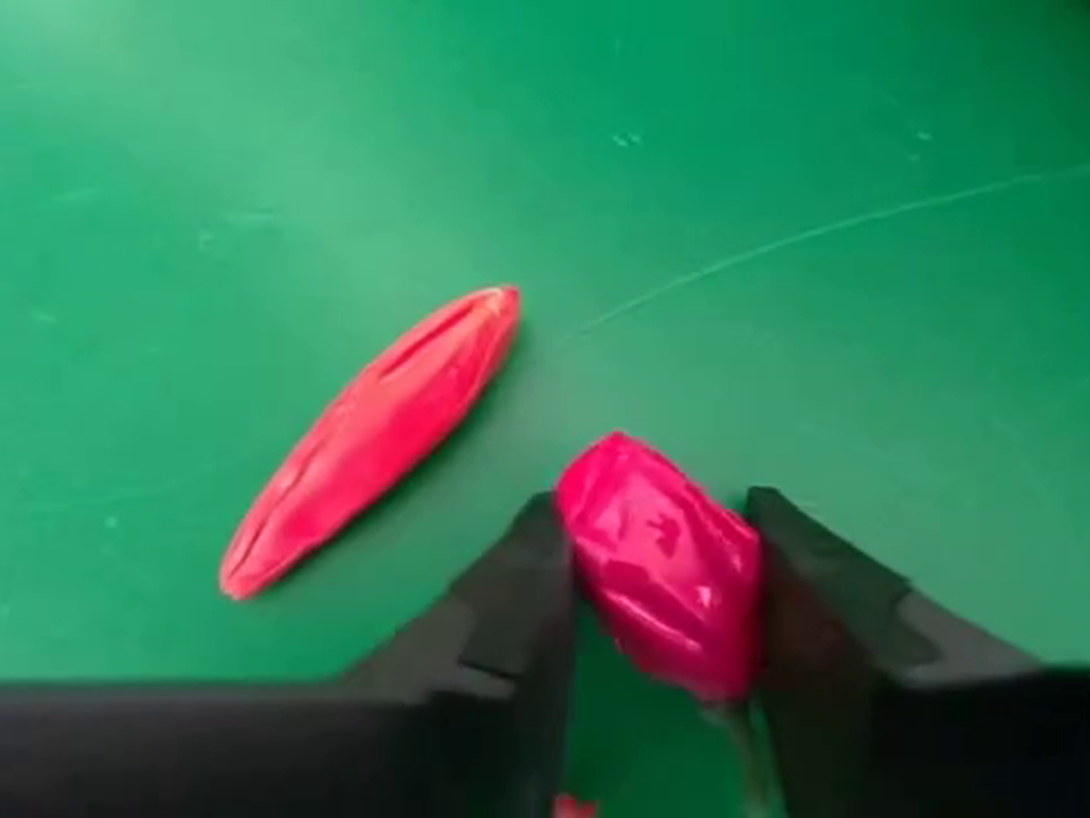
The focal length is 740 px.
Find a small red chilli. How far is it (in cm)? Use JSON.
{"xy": [403, 405], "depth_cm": 11.1}
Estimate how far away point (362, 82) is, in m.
0.14
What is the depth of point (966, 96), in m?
0.13
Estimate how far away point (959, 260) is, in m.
0.13
